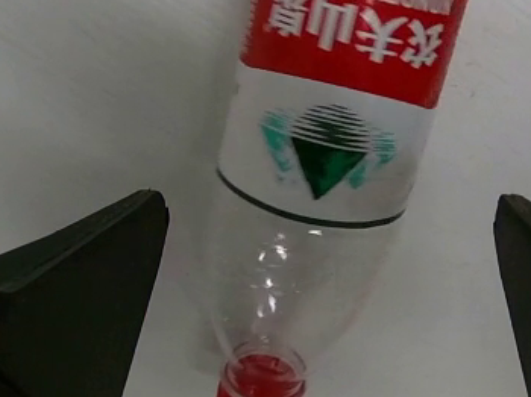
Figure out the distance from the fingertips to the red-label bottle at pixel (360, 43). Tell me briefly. It measures 4.3 cm.
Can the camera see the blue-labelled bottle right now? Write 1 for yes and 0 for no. 0
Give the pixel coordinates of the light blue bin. No light blue bin in view, so I can't say.
